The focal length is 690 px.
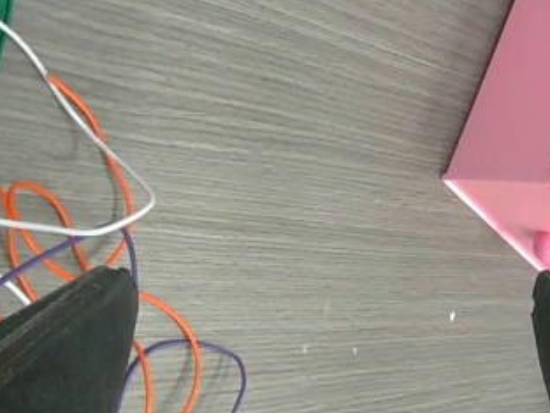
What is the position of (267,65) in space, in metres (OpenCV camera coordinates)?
(-0.002, -0.063, 0.311)

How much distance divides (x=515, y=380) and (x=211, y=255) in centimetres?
25.6

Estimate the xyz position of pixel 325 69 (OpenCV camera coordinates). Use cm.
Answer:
(2.5, -6.6, 33.2)

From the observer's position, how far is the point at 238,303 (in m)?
0.31

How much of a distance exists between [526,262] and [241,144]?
0.24 metres

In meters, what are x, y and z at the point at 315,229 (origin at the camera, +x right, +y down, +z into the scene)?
(0.020, 0.011, 0.333)

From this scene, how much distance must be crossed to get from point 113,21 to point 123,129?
0.133ft

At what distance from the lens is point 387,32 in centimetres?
35.6

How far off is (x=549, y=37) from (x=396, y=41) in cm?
9.5

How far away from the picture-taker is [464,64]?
397mm

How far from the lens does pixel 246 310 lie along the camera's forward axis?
0.31 m

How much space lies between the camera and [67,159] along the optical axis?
10.19 inches

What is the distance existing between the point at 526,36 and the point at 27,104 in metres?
0.28

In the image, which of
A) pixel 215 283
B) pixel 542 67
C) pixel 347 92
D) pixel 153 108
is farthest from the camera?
pixel 542 67

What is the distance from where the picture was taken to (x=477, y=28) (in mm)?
402

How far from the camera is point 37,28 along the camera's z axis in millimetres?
250

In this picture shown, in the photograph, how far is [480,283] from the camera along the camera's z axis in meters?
0.42

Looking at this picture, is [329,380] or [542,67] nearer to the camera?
[329,380]

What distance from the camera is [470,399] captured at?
0.42 meters

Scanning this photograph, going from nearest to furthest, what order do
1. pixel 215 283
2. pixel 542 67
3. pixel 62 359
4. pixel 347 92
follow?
pixel 62 359 < pixel 215 283 < pixel 347 92 < pixel 542 67

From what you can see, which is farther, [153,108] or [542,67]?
[542,67]

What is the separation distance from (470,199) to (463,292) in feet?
0.18

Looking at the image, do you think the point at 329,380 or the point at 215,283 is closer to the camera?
the point at 215,283
